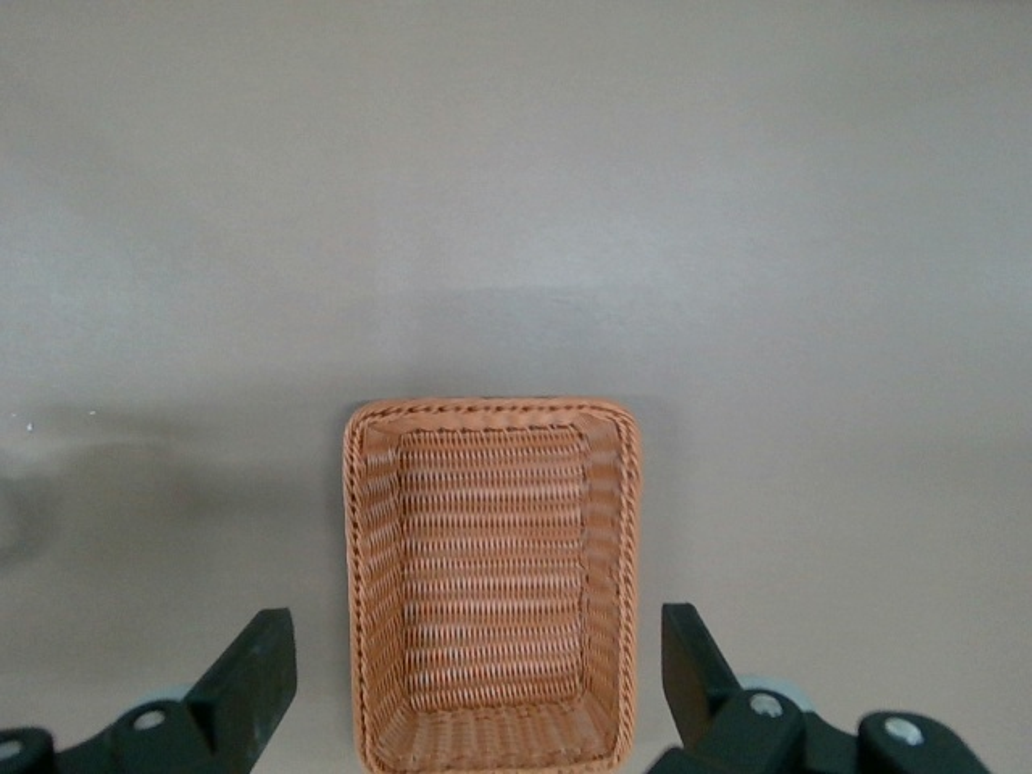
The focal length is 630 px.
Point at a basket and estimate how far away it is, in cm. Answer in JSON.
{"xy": [492, 524], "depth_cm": 58.0}
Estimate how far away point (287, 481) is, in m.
0.568
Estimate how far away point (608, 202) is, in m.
0.554
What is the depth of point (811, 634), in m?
0.606
